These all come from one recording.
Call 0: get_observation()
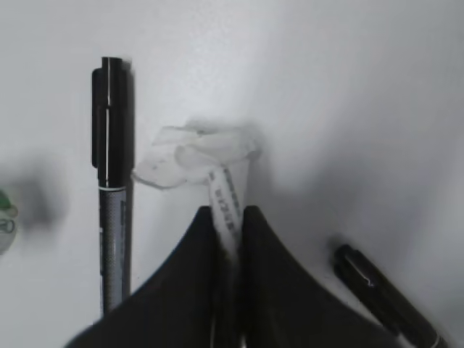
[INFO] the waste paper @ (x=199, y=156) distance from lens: 12.7 cm
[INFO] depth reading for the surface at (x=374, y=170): 13.4 cm
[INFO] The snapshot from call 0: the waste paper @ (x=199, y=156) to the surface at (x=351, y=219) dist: 6.4 cm
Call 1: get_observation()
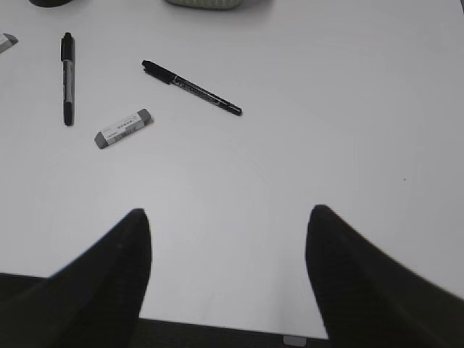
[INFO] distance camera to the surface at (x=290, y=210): 35.4 cm
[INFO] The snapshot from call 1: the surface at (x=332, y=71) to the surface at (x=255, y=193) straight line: 18.8 cm
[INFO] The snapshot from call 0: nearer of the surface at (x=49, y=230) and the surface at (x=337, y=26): the surface at (x=337, y=26)
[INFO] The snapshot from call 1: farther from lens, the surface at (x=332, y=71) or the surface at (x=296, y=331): the surface at (x=332, y=71)
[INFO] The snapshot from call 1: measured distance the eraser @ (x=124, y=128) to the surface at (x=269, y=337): 25.1 cm
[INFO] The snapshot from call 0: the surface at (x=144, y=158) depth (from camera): 14.2 cm
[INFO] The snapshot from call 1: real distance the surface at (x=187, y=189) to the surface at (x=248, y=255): 9.0 cm
